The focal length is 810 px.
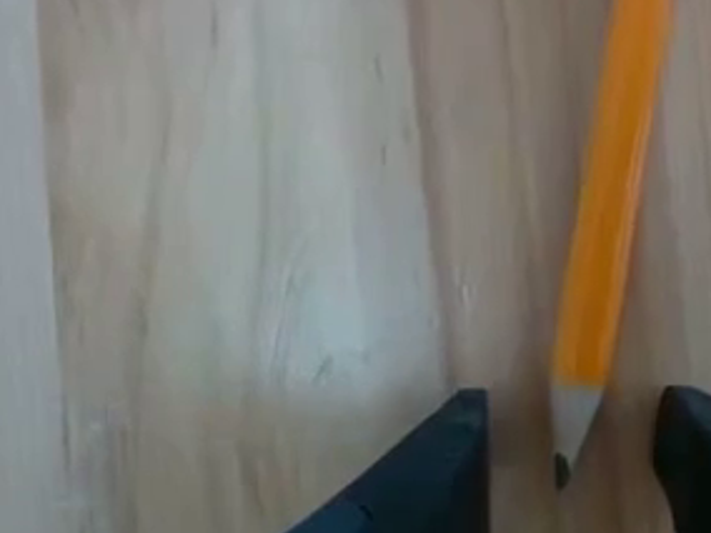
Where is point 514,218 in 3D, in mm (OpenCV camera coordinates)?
(19, -6, 93)

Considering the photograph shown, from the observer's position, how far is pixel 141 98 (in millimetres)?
105

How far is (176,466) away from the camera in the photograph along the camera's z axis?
0.342 ft

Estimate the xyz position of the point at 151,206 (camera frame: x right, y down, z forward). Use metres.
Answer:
(-0.024, -0.007, 0.106)

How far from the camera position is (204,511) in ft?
0.339

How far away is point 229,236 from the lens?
4.09 inches

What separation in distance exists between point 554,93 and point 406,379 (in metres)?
0.038

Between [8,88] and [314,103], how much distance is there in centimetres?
4.4

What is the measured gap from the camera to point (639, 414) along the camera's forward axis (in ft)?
0.301

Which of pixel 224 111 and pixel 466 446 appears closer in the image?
pixel 466 446

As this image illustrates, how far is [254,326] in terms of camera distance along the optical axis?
103 mm

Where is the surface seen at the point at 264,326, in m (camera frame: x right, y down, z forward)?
(-0.011, 0.007, 0.102)

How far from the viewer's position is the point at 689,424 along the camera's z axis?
0.293 ft

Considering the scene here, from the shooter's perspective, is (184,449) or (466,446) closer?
(466,446)

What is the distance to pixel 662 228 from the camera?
89 millimetres

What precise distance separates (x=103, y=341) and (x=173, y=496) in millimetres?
21

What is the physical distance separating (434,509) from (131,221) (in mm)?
56

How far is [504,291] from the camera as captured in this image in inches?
3.66

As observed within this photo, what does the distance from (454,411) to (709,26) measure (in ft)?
0.177

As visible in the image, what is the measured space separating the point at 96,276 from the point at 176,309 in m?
0.011
